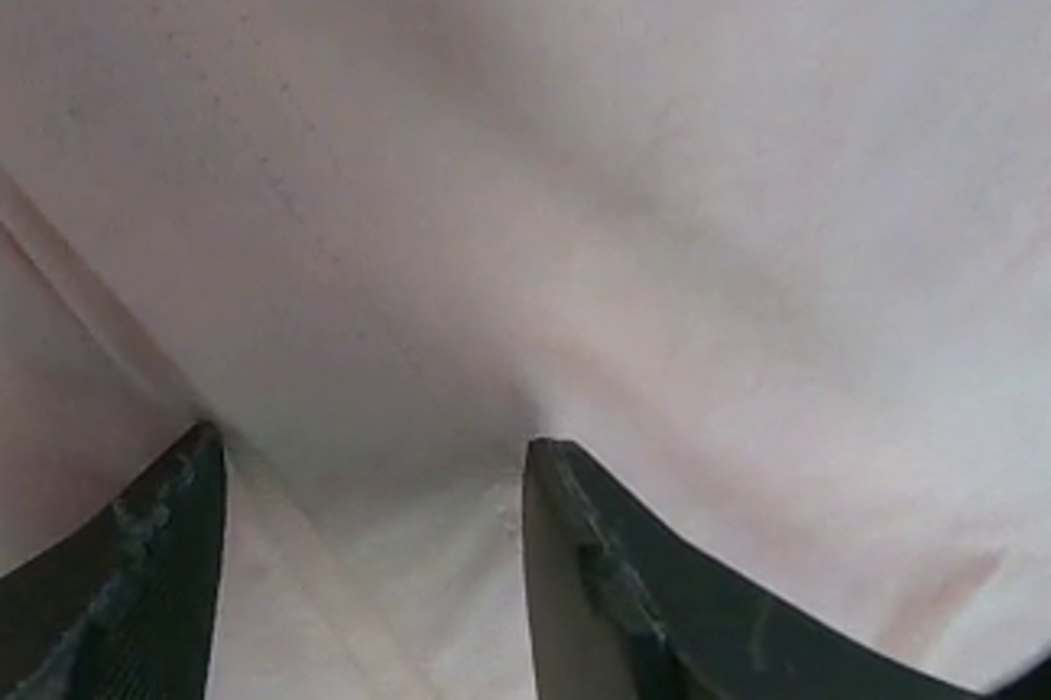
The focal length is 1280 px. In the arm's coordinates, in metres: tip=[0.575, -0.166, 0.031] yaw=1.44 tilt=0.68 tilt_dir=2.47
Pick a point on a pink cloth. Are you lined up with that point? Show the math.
Pink cloth: at (776, 14)
Where the gripper would land if lowered vertically: (343, 417)
Offset right in the image ~ 0.055 m
Offset up in the image ~ 0.050 m
Image right, in the arm's axes = (cos(yaw), sin(yaw)) = (cos(1.44), sin(1.44)) = (0.130, 0.991)
Image up, in the arm's axes = (-sin(yaw), cos(yaw)) = (-0.991, 0.130)
Move = offset right * image right + offset up * image up = 0.055 * (0.130, 0.991) + 0.050 * (-0.991, 0.130) = (-0.042, 0.061) m
Target = tip + move = (0.575, -0.166) + (-0.042, 0.061) = (0.533, -0.105) m
Distance to move = sqrt((-0.042)**2 + 0.061**2) = 0.074 m
Lined up (within 0.02 m)? 0.074 >= 0.02, so no
